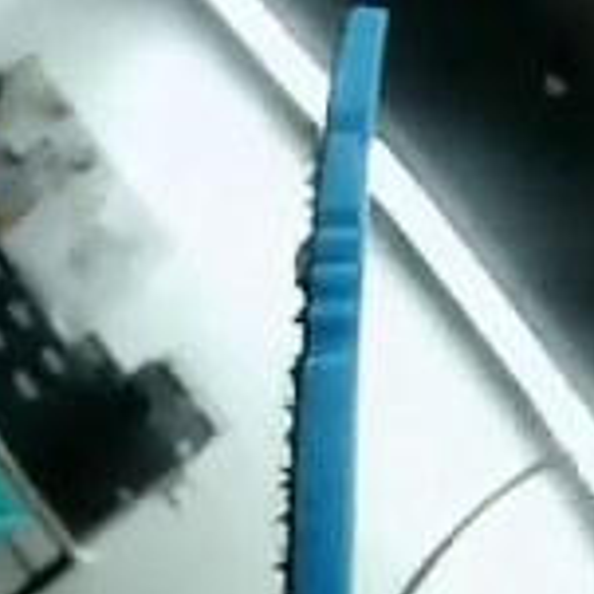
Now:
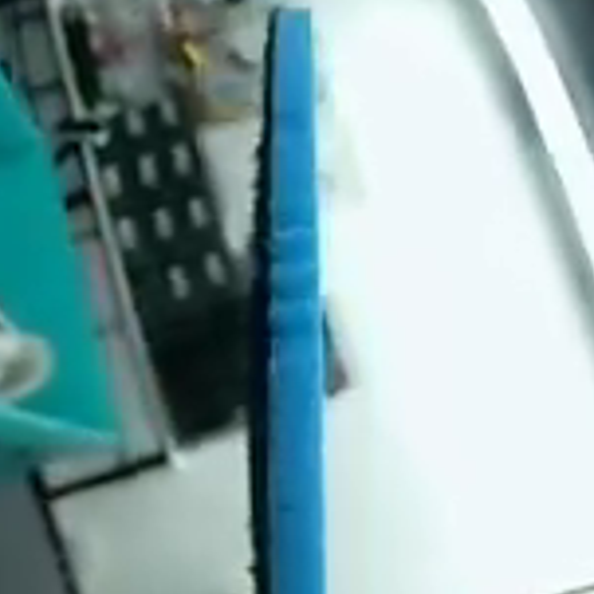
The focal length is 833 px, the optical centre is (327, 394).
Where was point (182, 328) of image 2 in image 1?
[51, 425]
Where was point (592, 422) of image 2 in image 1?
[458, 381]
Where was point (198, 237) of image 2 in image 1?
[29, 338]
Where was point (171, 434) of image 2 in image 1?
[67, 535]
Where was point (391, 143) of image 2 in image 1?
[180, 185]
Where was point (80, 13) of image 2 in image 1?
out of view
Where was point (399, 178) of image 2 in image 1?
[198, 216]
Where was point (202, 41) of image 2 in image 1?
out of view
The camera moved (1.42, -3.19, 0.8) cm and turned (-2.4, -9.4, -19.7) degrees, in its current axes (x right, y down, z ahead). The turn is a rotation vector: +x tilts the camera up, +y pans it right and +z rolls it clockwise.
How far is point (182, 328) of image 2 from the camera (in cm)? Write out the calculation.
Match in image 1: (51, 425)
Lens distortion: too large to triangulate
Depth by eye ≈ 286.4 cm
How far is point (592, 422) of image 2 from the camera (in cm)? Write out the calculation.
Match in image 1: (458, 381)
Lens distortion: too large to triangulate
Depth by eye ≈ 334.1 cm
